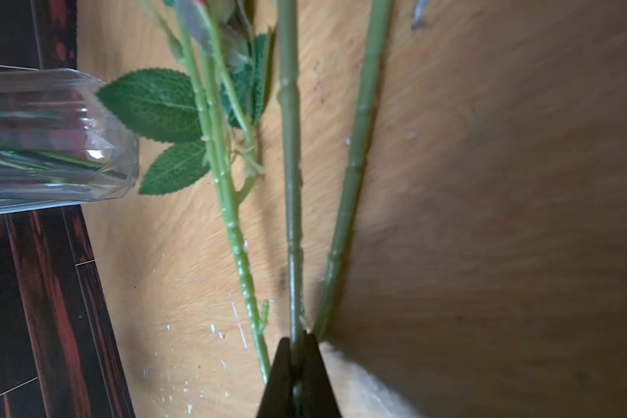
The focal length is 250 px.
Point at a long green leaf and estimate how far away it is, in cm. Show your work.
Location: (149, 100)
Edges: (144, 69), (151, 138)
Apparent size = √((151 - 144)² + (138 - 69)²) = 69 px
True size ≈ 2.6 cm
Distance from the camera = focal length · true size / apparent size = 250 · 2.6 / 69 = 9.4 cm
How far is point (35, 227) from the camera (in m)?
0.698
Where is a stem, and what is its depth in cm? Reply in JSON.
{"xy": [383, 2], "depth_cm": 6.2}
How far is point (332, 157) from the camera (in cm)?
8.2
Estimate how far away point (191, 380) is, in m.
0.237
